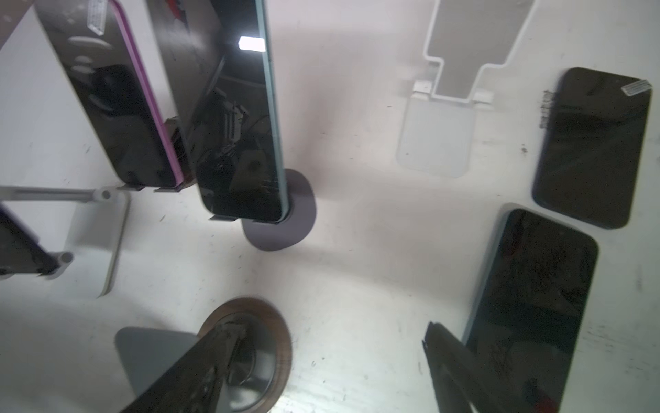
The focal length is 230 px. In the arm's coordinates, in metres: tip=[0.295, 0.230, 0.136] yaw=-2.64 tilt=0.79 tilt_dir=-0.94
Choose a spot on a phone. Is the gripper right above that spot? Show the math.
Phone: pixel (88, 30)
Going straight down, the gripper lands at: (346, 309)
Error right in the picture ≈ -0.187 m
Error up in the picture ≈ 0.188 m
Picture right, in the arm's axes = (cos(yaw), sin(yaw)) = (cos(-2.64), sin(-2.64)) = (-0.877, -0.481)
Picture up, in the arm's axes = (-sin(yaw), cos(yaw)) = (0.481, -0.877)
Move = error right × picture right + error up × picture up = -0.187 × (-0.877, -0.481) + 0.188 × (0.481, -0.877) = (0.254, -0.075) m
Target = tip + move = (0.295, 0.230) + (0.254, -0.075) = (0.549, 0.155) m
Length of the move = √(0.254² + (-0.075)²) = 0.265 m
Lined up (within 0.02 m)? 0.265 ≥ 0.02, so no
